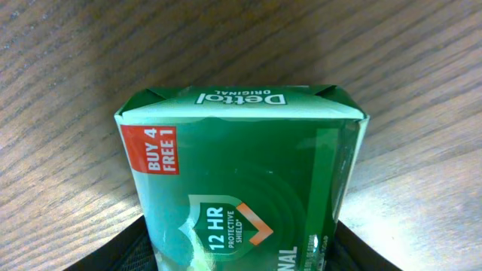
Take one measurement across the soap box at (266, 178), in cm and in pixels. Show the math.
Actual size ≈ 5.2 cm
Endpoints: (135, 180), (349, 177)
Apparent size = √((349 − 135)² + (180 − 177)²) = 214 px
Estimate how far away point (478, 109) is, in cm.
7.9
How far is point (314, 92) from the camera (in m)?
0.065
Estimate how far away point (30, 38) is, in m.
0.069
